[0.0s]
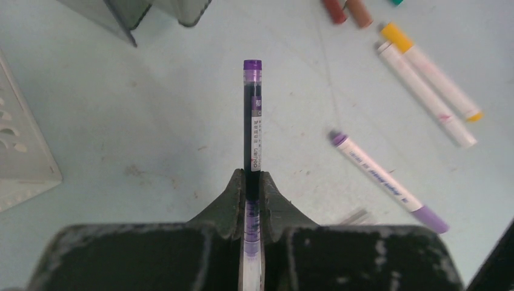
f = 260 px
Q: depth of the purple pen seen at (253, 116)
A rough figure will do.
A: 0.13 metres
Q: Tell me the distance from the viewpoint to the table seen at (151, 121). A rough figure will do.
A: 0.21 metres
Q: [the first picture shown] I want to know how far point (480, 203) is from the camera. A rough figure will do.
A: 0.24 metres
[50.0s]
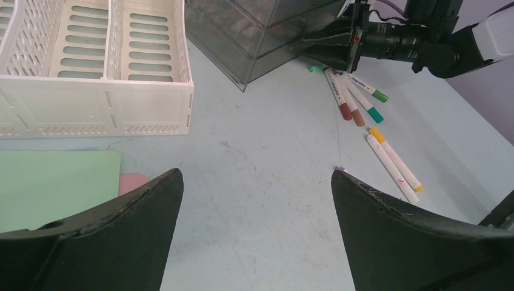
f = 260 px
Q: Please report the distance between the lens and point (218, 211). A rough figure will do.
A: 0.30 metres
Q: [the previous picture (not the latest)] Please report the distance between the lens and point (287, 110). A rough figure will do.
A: 0.22 metres
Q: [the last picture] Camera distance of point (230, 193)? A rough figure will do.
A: 0.31 metres
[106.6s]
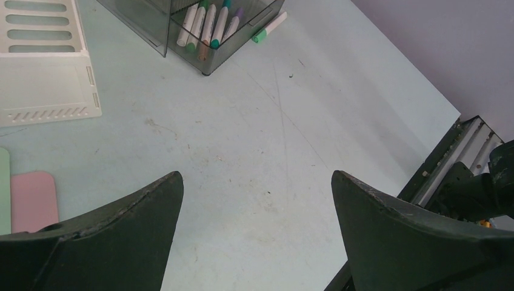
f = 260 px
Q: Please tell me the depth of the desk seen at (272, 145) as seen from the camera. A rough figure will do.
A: 0.35 metres
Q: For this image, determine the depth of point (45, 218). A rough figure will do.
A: 0.22 metres
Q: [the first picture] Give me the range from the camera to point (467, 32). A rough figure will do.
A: 0.26 metres
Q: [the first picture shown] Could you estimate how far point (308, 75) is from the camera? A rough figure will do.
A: 0.23 metres
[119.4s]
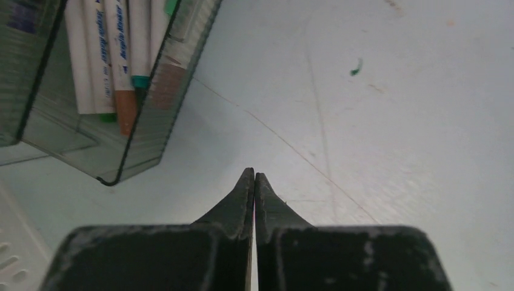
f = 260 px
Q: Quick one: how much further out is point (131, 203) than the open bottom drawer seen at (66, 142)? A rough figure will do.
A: 0.03 metres
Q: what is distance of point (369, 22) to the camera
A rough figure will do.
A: 0.17 metres
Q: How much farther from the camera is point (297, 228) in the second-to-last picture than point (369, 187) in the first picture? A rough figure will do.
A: 0.08 metres
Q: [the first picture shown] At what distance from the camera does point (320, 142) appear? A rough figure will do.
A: 0.22 metres
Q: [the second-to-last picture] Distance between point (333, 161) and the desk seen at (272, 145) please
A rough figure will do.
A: 0.10 metres
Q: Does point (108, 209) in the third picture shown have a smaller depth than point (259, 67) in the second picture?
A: Yes
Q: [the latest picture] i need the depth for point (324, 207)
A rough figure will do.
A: 0.19 metres
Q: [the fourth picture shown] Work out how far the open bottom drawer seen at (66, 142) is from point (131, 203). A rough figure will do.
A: 0.06 metres
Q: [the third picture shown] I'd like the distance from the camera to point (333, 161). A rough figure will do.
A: 0.38 metres
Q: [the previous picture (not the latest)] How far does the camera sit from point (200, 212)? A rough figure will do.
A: 0.27 metres
